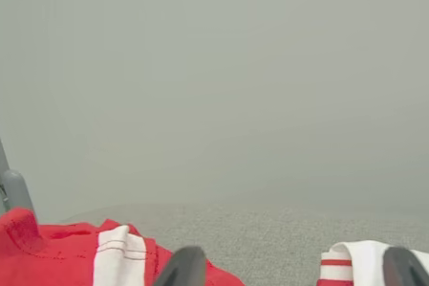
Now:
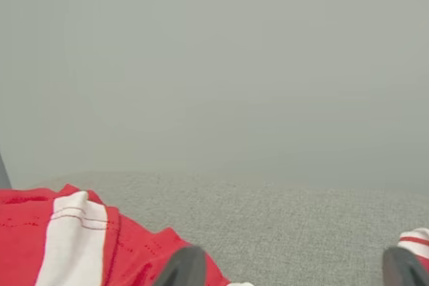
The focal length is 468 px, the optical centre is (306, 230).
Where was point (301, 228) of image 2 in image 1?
[322, 252]
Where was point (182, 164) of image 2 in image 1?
[200, 192]
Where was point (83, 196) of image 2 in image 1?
[124, 230]
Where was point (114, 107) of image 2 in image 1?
[135, 141]
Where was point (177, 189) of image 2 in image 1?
[203, 219]
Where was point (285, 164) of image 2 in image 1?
[299, 189]
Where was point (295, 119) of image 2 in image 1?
[309, 146]
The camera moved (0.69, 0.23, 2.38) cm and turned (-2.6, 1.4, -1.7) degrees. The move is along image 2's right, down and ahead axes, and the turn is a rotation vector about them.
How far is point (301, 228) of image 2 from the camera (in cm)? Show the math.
Match in image 1: (322, 252)
Lens distortion: small
With the camera's turn undone = (322, 252) rotated by (2.6, -1.4, 1.7) degrees = (310, 231)
Parallax in x = 310 - 301 = 9 px, too small to triangulate
Depth by eye ≈ 33.6 cm
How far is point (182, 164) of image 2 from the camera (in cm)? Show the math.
Match in image 1: (200, 192)
Lens distortion: small
With the camera's turn undone = (200, 192) rotated by (2.6, -1.4, 1.7) degrees = (189, 167)
Parallax in x = 189 - 182 = 7 px, too small to triangulate
Depth by eye ≈ 74.7 cm
